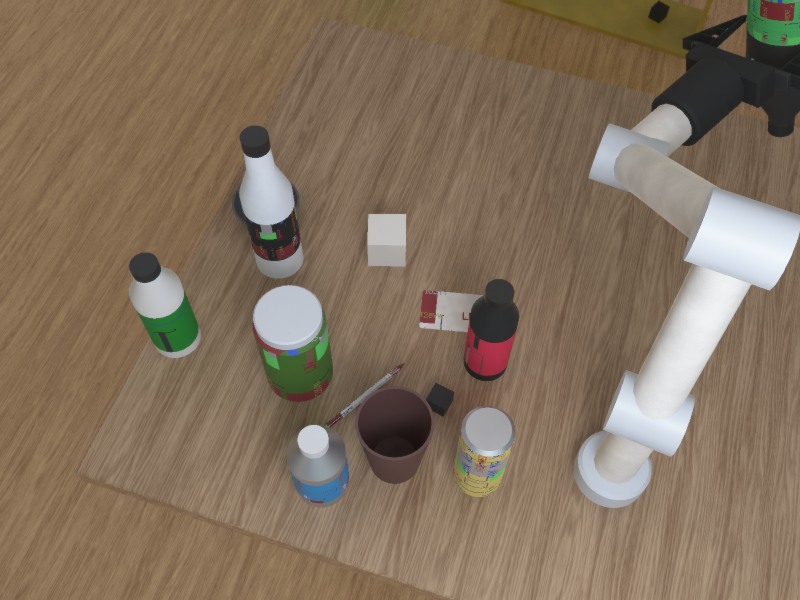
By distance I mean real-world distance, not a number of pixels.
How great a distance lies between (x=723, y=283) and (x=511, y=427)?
265 millimetres

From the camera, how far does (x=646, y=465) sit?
909mm

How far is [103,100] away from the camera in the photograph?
2283mm

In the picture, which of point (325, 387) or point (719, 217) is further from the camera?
point (325, 387)

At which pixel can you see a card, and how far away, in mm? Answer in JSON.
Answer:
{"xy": [446, 310], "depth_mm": 1045}

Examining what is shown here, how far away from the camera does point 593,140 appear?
3.894 feet

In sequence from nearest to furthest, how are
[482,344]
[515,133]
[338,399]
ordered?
[482,344] < [338,399] < [515,133]

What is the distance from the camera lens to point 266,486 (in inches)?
36.66

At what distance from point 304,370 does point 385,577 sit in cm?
23.2

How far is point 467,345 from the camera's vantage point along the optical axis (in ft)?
3.16

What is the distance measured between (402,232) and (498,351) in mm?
209

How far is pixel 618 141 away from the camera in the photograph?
2.795 feet

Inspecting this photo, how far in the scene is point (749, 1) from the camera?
3.034 ft

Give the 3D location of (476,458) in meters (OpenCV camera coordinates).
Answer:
(0.074, 0.154, 0.826)

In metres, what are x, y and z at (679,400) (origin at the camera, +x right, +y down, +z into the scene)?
(0.245, 0.088, 0.746)

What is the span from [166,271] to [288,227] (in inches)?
6.01

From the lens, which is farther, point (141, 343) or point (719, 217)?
point (141, 343)

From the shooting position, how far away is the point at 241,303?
1049 mm

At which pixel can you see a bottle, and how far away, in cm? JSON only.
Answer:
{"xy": [318, 465], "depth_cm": 83.8}
